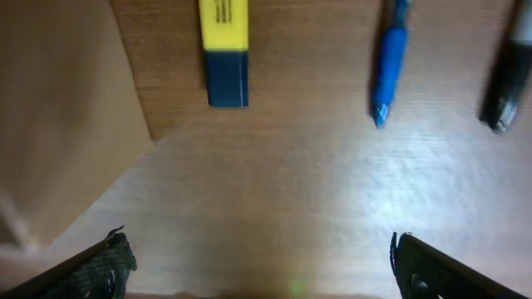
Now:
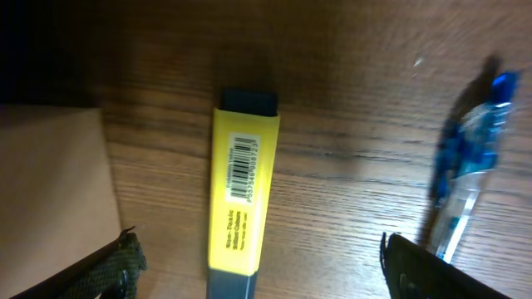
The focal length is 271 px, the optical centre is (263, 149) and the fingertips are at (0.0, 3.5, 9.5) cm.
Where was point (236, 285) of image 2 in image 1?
[230, 67]
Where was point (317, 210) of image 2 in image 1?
out of view
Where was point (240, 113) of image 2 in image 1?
out of view
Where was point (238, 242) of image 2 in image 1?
[226, 13]
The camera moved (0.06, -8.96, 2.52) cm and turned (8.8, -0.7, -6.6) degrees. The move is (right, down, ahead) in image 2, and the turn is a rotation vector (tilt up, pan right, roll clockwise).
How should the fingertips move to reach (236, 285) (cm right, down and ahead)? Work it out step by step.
Same point in image 1: (230, 67)
Lens distortion: small
Corrected for the turn = (230, 67) rotated by (-8.8, 0.7, 6.6) degrees = (241, 108)
Shift in y = 108 - 285 = -177 px
Pixels from centre = 108 - 149 = -41 px
Depth = (focal length * move down - pixels from centre * move ahead) / shift = (271 * (-8.96) - (-41) * 2.52) / (-177) = (-2428.16 - (-103.32)) / (-177) = -2324.84 / (-177) = 13.1 cm
Right of the camera = (x - centre x) * depth / focal length = (236 - 263) * 13.1 / 271 = -1.3 cm
Down from the camera = (y - centre y) * depth / focal length = (285 - 149) * 13.1 / 271 = 6.6 cm
Offset = (right, down, depth) - fingertips = (-1.3, 6.6, 13.1) - (0.0, 3.5, 9.5) = (-1.3, 3.1, 3.6) cm
Between the fingers? no
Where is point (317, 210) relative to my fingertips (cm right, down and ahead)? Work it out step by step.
Same point in image 1: out of view, so can't triangulate
Estimated depth ~ 12.6 cm
Right of the camera = (x - centre x) * depth / focal length = (317 - 263) * 12.6 / 271 = 2.5 cm
Down from the camera = (y - centre y) * depth / focal length = (210 - 149) * 12.6 / 271 = 2.8 cm
Offset = (right, down, depth) - fingertips = (2.5, 2.8, 12.6) - (0.0, 3.5, 9.5) = (2.5, -0.7, 3.1) cm
Between the fingers? no
